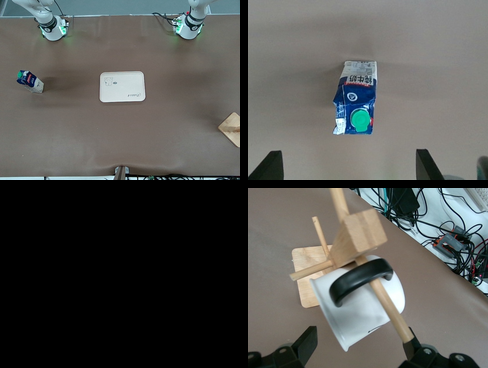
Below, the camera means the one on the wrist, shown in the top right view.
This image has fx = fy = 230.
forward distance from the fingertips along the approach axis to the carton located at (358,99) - 21.1cm
